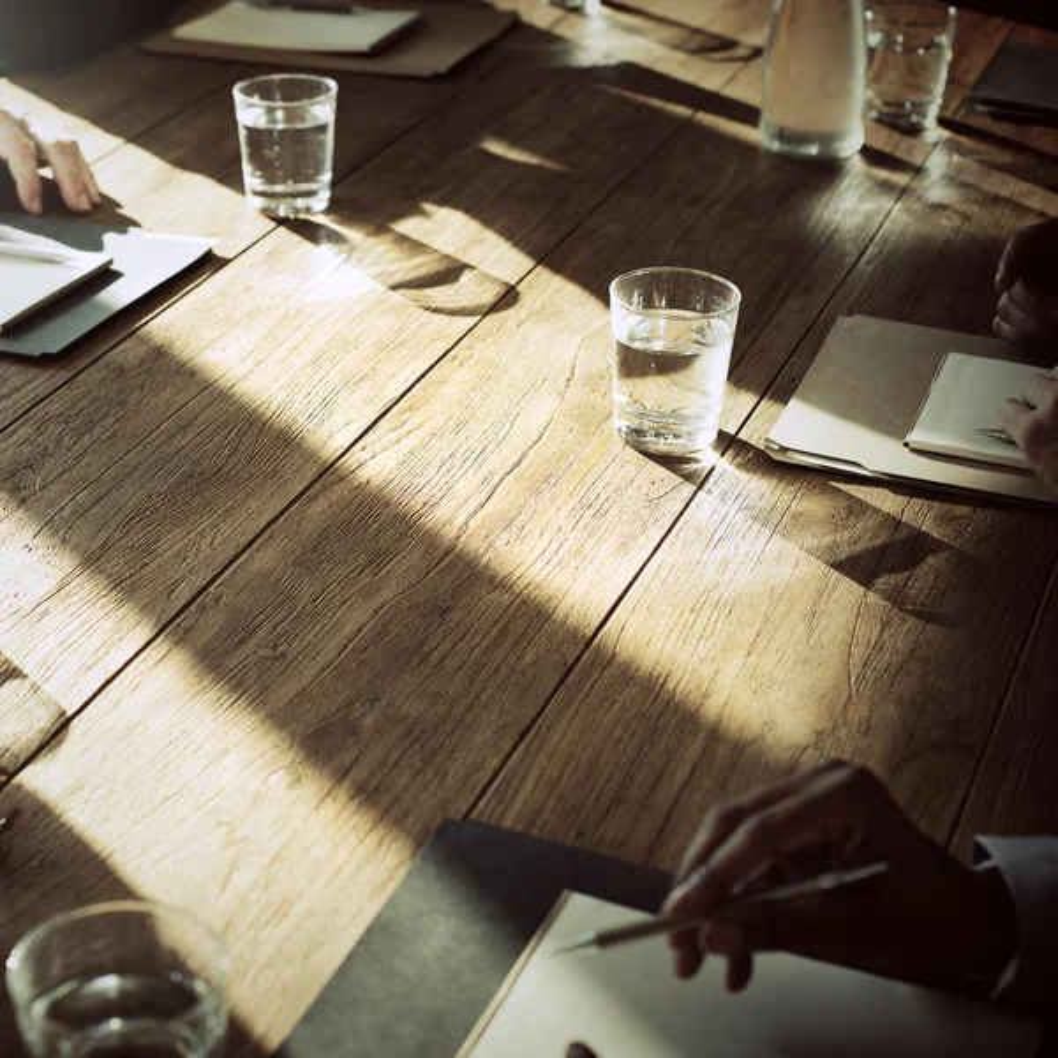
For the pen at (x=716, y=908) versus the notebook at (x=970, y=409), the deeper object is the notebook.
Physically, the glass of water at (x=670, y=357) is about 0.1 m in length.
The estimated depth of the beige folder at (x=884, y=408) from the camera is 1.4 m.
